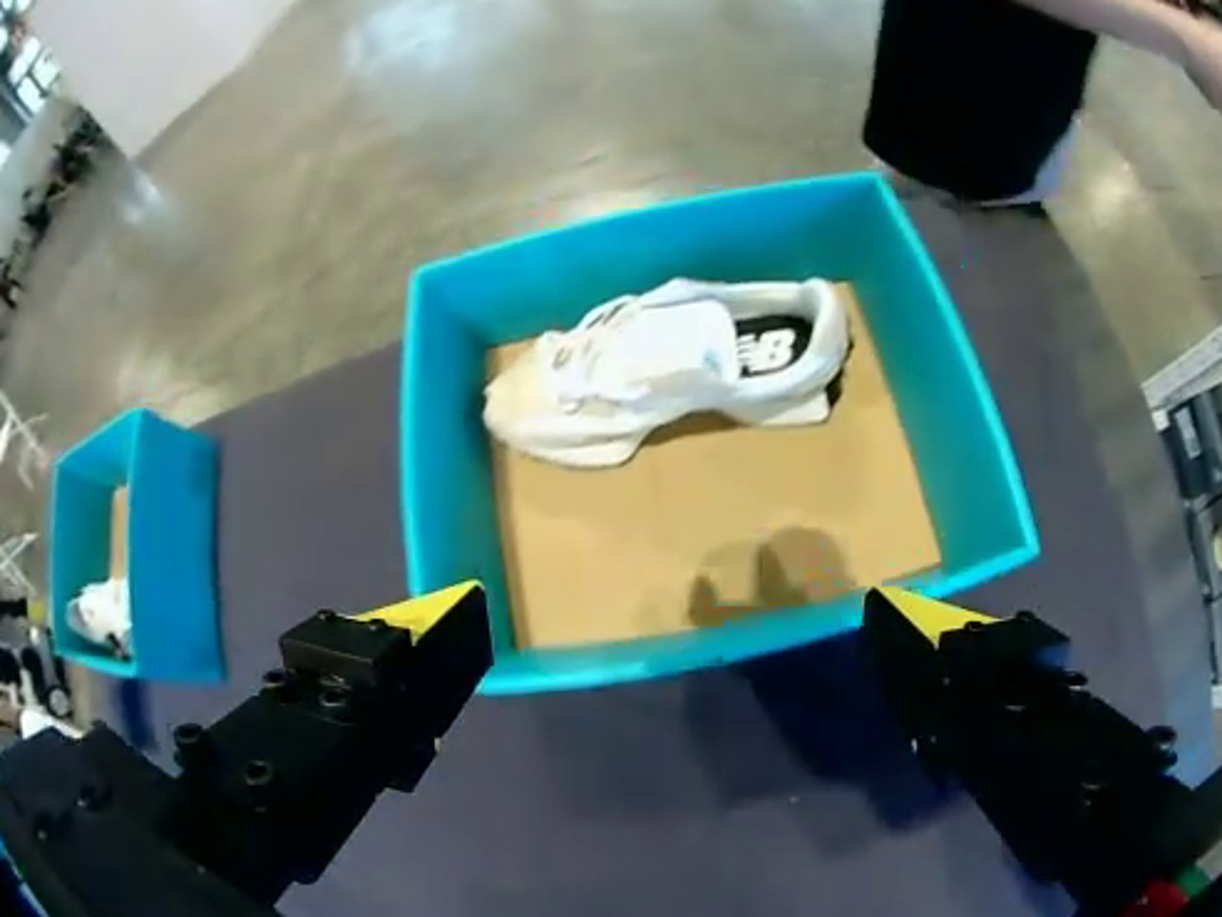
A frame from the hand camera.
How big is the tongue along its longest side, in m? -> approximately 0.086 m
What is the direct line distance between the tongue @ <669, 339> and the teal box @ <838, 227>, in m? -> approximately 0.179 m
